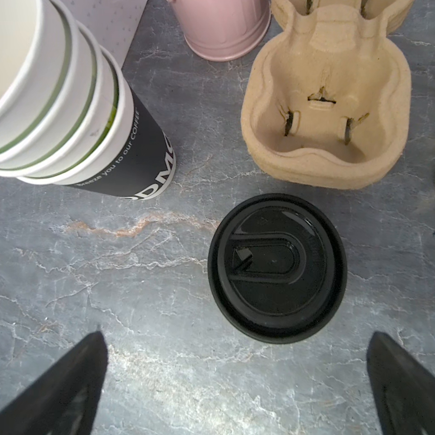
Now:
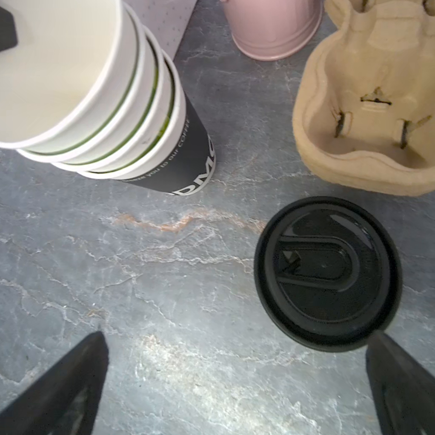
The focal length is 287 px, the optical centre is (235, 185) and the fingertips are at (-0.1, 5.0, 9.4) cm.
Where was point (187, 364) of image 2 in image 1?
[148, 371]
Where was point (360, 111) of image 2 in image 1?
[308, 110]
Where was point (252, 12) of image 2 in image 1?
[200, 13]
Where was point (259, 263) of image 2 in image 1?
[212, 263]
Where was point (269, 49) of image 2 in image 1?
[221, 50]
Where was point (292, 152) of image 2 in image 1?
[245, 151]
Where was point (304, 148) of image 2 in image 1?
[253, 147]
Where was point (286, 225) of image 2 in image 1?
[237, 223]
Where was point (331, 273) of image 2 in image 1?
[281, 267]
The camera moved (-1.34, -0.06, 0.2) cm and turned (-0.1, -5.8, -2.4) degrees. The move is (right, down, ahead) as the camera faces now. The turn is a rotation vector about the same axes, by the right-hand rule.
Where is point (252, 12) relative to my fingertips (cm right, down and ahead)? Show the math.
Match in image 1: (200, 13)
Lens distortion: small
Without the rotation = (200, 13) rotated by (0.1, 5.8, 2.4) degrees = (236, 13)
Parallax in x = 236 − 252 = -16 px
Pixels from centre = 236 − 235 = 1 px
Depth = (focal length × move right − pixels from centre × move ahead) / parallax = (287 × (-1.34) − 1 × 0.2) / (-16) = (-384.58 − 0.2) / (-16) = -384.78 / (-16) = 24.0 cm
Right of the camera ≈ 1.4 cm
Down from the camera ≈ -13.5 cm
From the fingertips = (right, down, depth) − fingertips = (1.4, -13.5, 24.0) − (-0.1, 5.0, 9.4) = (1.5, -18.5, 14.6) cm
Would closing now pinch that exact spot? no
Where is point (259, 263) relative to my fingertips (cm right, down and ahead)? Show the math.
Match in image 1: (212, 263)
Lens distortion: small
Without the rotation = (212, 263) rotated by (0.1, 5.8, 2.4) degrees = (238, 262)
Parallax in x = 238 − 259 = -21 px
Pixels from centre = 238 − 235 = 3 px
Depth = (focal length × move right − pixels from centre × move ahead) / parallax = (287 × (-1.34) − 3 × 0.2) / (-21) = (-384.58 − 0.6) / (-21) = -385.18 / (-21) = 18.3 cm
Right of the camera ≈ 1.5 cm
Down from the camera ≈ 4.7 cm
From the fingertips = (right, down, depth) − fingertips = (1.5, 4.7, 18.3) − (-0.1, 5.0, 9.4) = (1.6, -0.3, 8.9) cm
Would closing now pinch that exact spot? no
